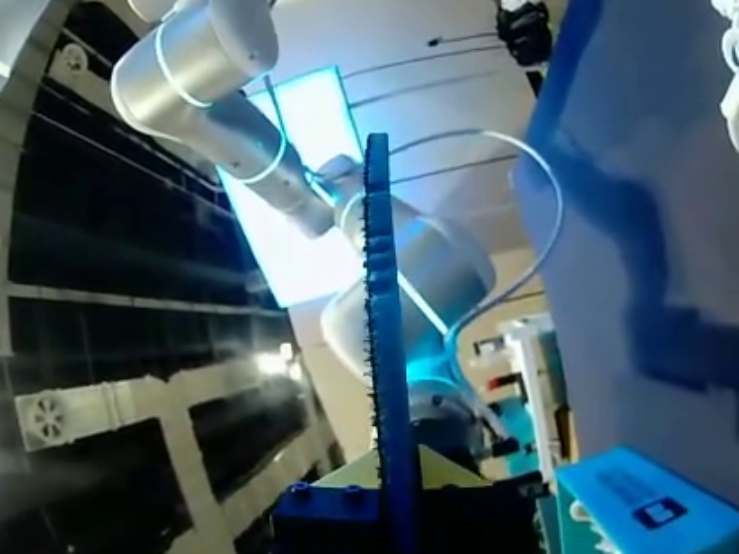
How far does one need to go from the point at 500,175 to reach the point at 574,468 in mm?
1834

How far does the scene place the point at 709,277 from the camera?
0.858ft

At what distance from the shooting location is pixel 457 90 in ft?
6.866

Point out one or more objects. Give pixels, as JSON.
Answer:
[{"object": "insole", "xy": [382, 402]}]

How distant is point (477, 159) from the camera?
2.060 meters

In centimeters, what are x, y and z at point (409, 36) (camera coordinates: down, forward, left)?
(-157.6, 212.4, -22.1)

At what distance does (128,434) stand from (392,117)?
3.548 meters

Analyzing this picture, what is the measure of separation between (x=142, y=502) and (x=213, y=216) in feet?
12.046

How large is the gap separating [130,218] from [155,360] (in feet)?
5.167

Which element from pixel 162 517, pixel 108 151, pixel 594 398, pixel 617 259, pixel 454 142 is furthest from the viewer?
pixel 108 151

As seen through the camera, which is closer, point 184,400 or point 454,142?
point 454,142

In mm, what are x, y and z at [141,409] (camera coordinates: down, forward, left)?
(1263, 3151, 2321)

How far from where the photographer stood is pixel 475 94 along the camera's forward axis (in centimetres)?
207.7

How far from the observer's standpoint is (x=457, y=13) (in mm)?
2062

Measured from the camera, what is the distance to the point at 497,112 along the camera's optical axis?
2.061 meters

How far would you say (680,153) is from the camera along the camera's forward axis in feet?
0.872

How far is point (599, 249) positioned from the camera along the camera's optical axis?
1.714 ft

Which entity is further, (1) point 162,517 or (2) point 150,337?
(2) point 150,337
